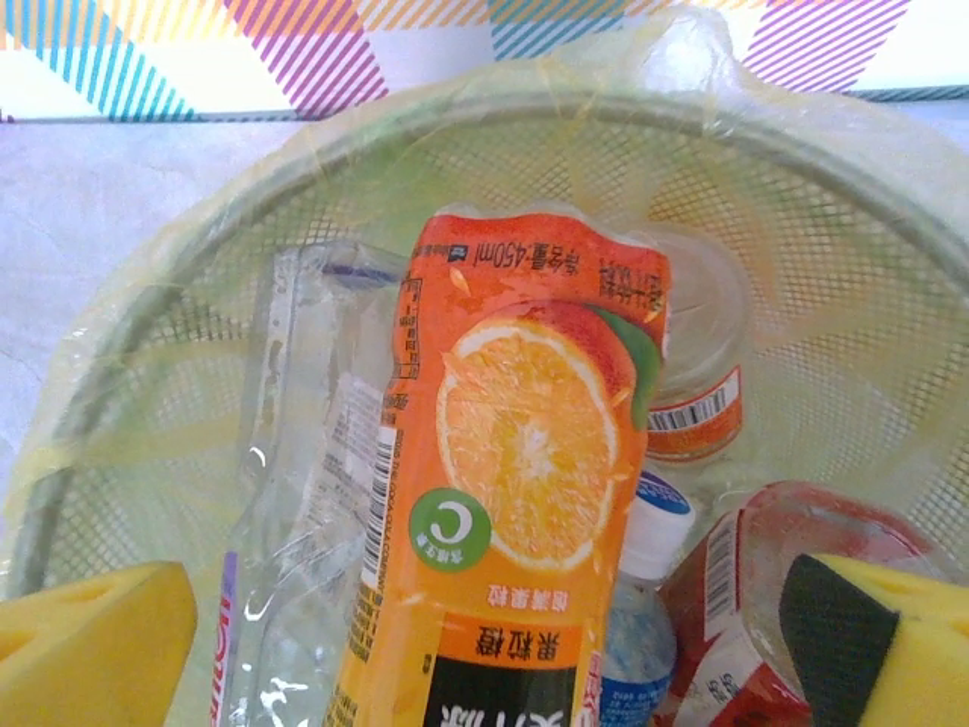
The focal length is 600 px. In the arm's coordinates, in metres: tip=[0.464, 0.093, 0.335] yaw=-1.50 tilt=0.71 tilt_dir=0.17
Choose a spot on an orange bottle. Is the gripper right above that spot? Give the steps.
Orange bottle: pixel (530, 456)
Where the gripper would land: (495, 578)
Error right in the image ≈ 0.008 m
Error up in the image ≈ 0.023 m
Image right, in the arm's axes = (cos(yaw), sin(yaw)) = (cos(-1.50), sin(-1.50)) = (0.071, -0.997)
Image up, in the arm's axes = (-sin(yaw), cos(yaw)) = (0.997, 0.071)
Move = error right × image right + error up × image up = 0.008 × (0.071, -0.997) + 0.023 × (0.997, 0.071) = (0.023, -0.006) m
Target = tip + move = (0.464, 0.093) + (0.023, -0.006) = (0.487, 0.087) m
Distance to move = √(0.023² + (-0.006)²) = 0.024 m
Lined up (within 0.02 m)? 0.024 ≥ 0.02, so no
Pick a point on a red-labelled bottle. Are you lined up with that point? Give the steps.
Red-labelled bottle: pixel (757, 592)
Where the gripper would land: (495, 578)
Error right in the image ≈ 0.065 m
Error up in the image ≈ -0.009 m
Image right, in the arm's axes = (cos(yaw), sin(yaw)) = (cos(-1.50), sin(-1.50)) = (0.071, -0.997)
Image up, in the arm's axes = (-sin(yaw), cos(yaw)) = (0.997, 0.071)
Move = error right × image right + error up × image up = 0.065 × (0.071, -0.997) + (-0.009) × (0.997, 0.071) = (-0.004, -0.065) m
Target = tip + move = (0.464, 0.093) + (-0.004, -0.065) = (0.460, 0.028) m
Distance to move = √((-0.004)² + (-0.065)²) = 0.065 m
Lined up (within 0.02 m)? 0.065 ≥ 0.02, so no
